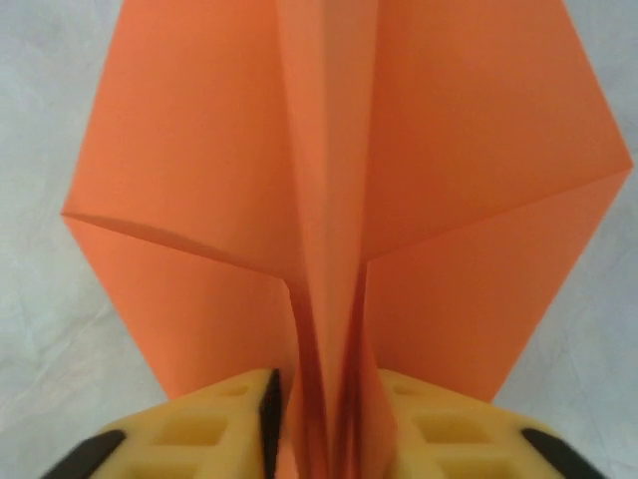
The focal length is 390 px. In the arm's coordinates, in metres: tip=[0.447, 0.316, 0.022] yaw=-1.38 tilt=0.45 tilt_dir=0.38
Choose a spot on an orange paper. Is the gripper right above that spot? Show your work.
Orange paper: pixel (326, 192)
Spot straight below the gripper: (320, 388)
Offset right in the image ~ 0.003 m
Offset up in the image ~ 0.046 m
Image right, in the arm's axes = (cos(yaw), sin(yaw)) = (cos(-1.38), sin(-1.38)) = (0.190, -0.982)
Image up, in the arm's axes = (-sin(yaw), cos(yaw)) = (0.982, 0.190)
Move = offset right * image right + offset up * image up = 0.003 * (0.190, -0.982) + 0.046 * (0.982, 0.190) = (0.046, 0.006) m
New position = tip + move = (0.447, 0.316) + (0.046, 0.006) = (0.493, 0.322) m
Length of the move = sqrt(0.046**2 + 0.006**2) = 0.046 m
Lined up (within 0.02 m)? 0.046 >= 0.02, so no
